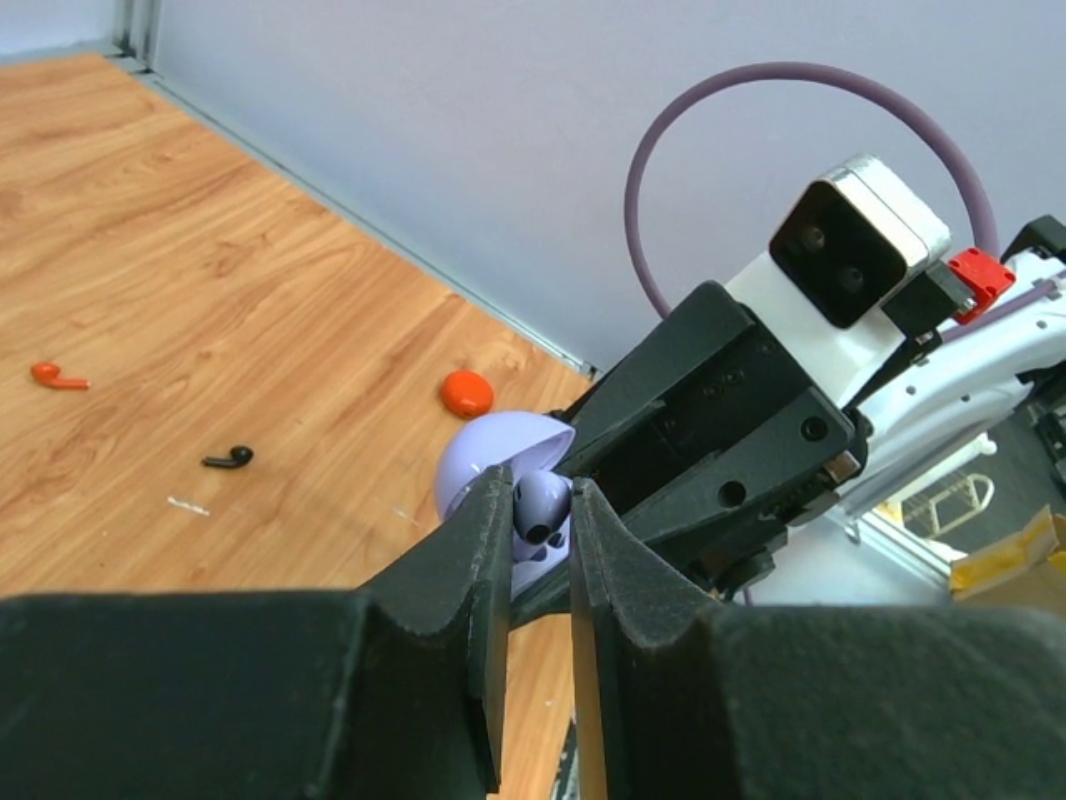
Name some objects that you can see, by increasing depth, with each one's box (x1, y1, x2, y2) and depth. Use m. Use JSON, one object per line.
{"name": "orange earbud", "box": [30, 362, 90, 390], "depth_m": 0.419}
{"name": "black earbud", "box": [202, 445, 253, 468], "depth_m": 0.450}
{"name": "cardboard box", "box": [949, 508, 1066, 618], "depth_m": 0.731}

